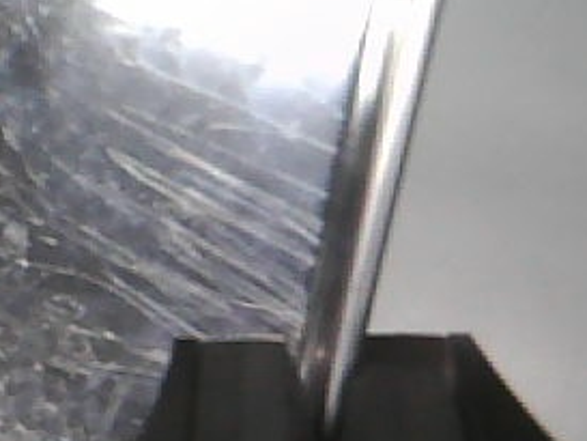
[request] Which has the larger distance to the camera, pixel 467,177 or pixel 93,48? Reply in plain English.
[reply] That's pixel 467,177.
[request] Which one is more in the foreground, pixel 370,61 or pixel 480,254? Reply in plain English.
[reply] Pretty sure it's pixel 370,61.
[request] Does pixel 97,214 fall at a range of less than 10 inches from the camera?
[reply] Yes
[request] How far into the scene is pixel 31,61, counting from the camera? Roughly is fine. Reply in plain English.
[reply] It's roughly 7 inches from the lens.
[request] From pixel 89,74, how far is pixel 467,177? Roughly is fine. Reply in plain English.
[reply] roughly 48 inches
[request] What is the distance between the camera and pixel 89,74? Roughly is fine. Reply in plain English.
[reply] 7 inches or so.
